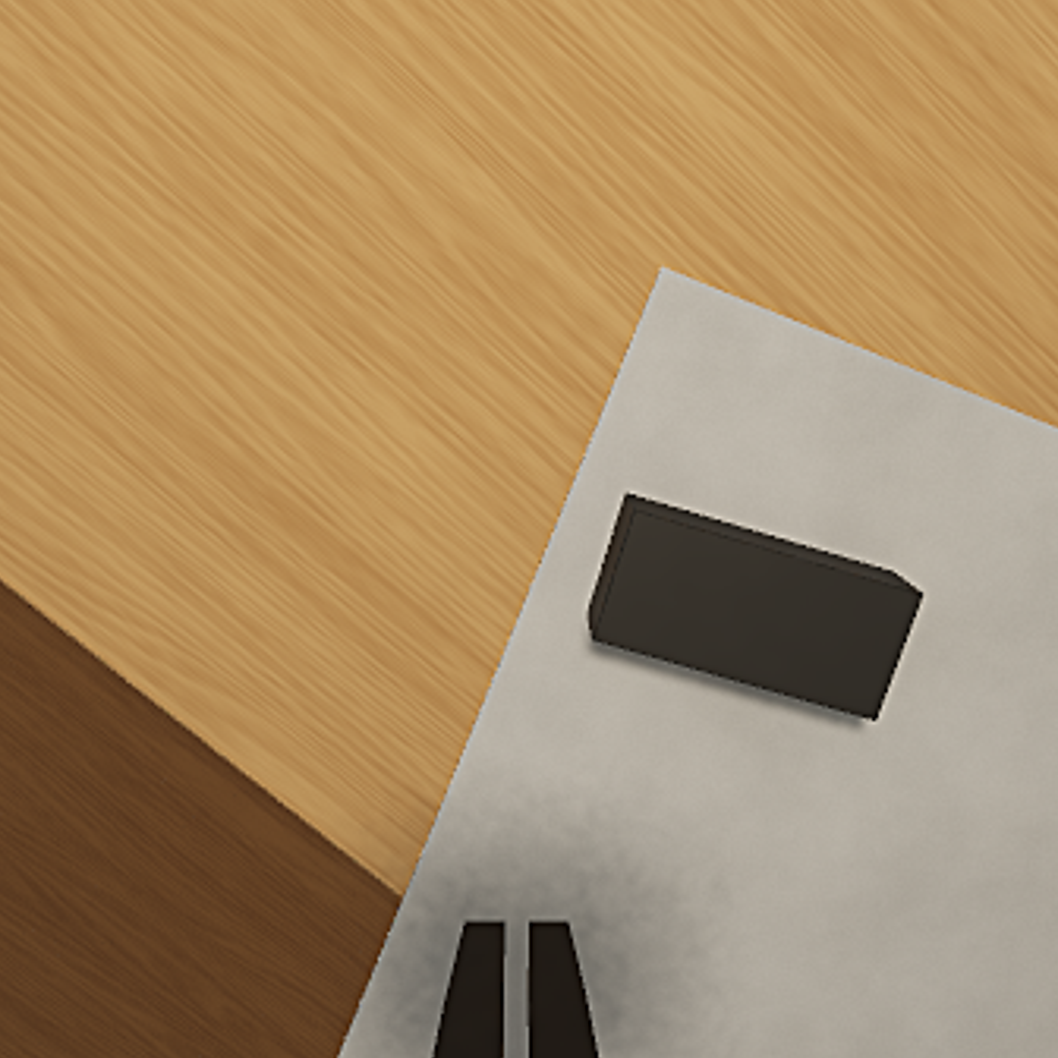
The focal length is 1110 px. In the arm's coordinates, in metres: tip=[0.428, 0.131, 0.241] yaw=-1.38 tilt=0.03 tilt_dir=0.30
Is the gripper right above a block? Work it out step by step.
Block: pixel (750, 606)
Going straight down, the gripper lands at: (521, 569)
Gap right in the picture ≈ 0.067 m
Gap up in the picture ≈ -0.004 m
Picture right, in the arm's axes = (cos(yaw), sin(yaw)) = (cos(-1.38), sin(-1.38)) = (0.190, -0.982)
Picture up, in the arm's axes = (-sin(yaw), cos(yaw)) = (0.982, 0.190)
Move = gap right × picture right + gap up × picture up = 0.067 × (0.190, -0.982) + (-0.004) × (0.982, 0.190) = (0.009, -0.067) m
New position = tip + move = (0.428, 0.131) + (0.009, -0.067) = (0.437, 0.064) m
Length of the move = √(0.009² + (-0.067)²) = 0.068 m
Lined up (within 0.02 m)? 0.068 ≥ 0.02, so no
